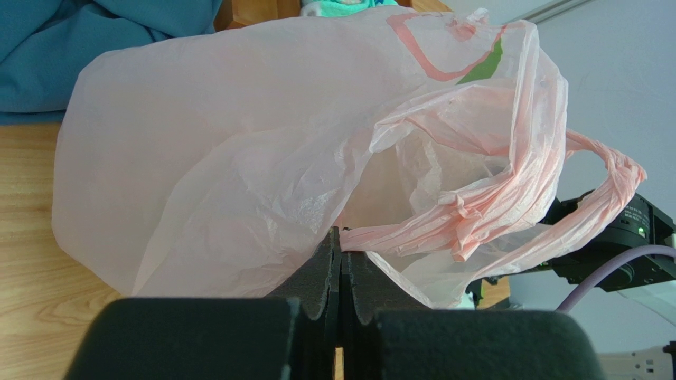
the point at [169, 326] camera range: 3.2 centimetres
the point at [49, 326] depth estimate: 26.5 centimetres
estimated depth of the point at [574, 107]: 79.6 centimetres
